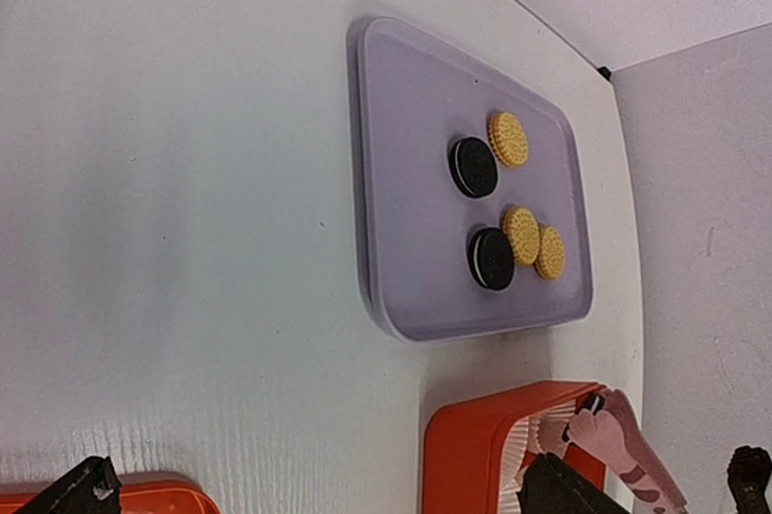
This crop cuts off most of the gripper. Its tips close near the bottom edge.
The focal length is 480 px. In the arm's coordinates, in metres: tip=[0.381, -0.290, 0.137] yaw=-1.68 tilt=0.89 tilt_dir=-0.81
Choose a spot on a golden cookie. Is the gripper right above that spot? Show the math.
Golden cookie: at (519, 223)
Going straight down, the gripper lands at: (140, 409)
Error right in the image ≈ 0.278 m
Error up in the image ≈ 0.122 m
Image right, in the arm's axes = (cos(yaw), sin(yaw)) = (cos(-1.68), sin(-1.68)) = (-0.109, -0.994)
Image up, in the arm's axes = (-sin(yaw), cos(yaw)) = (0.994, -0.109)
Move = error right × image right + error up × image up = 0.278 × (-0.109, -0.994) + 0.122 × (0.994, -0.109) = (0.091, -0.290) m
Goal = tip + move = (0.381, -0.290) + (0.091, -0.290) = (0.472, -0.580) m
Distance to move = √(0.091² + (-0.290)²) = 0.304 m
Lined up (within 0.02 m)? 0.304 ≥ 0.02, so no
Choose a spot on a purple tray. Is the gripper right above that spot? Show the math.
Purple tray: at (428, 95)
Going straight down, the gripper lands at: (140, 409)
Error right in the image ≈ 0.186 m
Error up in the image ≈ 0.206 m
Image right, in the arm's axes = (cos(yaw), sin(yaw)) = (cos(-1.68), sin(-1.68)) = (-0.109, -0.994)
Image up, in the arm's axes = (-sin(yaw), cos(yaw)) = (0.994, -0.109)
Move = error right × image right + error up × image up = 0.186 × (-0.109, -0.994) + 0.206 × (0.994, -0.109) = (0.184, -0.207) m
Goal = tip + move = (0.381, -0.290) + (0.184, -0.207) = (0.565, -0.497) m
Distance to move = √(0.184² + (-0.207)²) = 0.277 m
Lined up (within 0.02 m)? 0.277 ≥ 0.02, so no
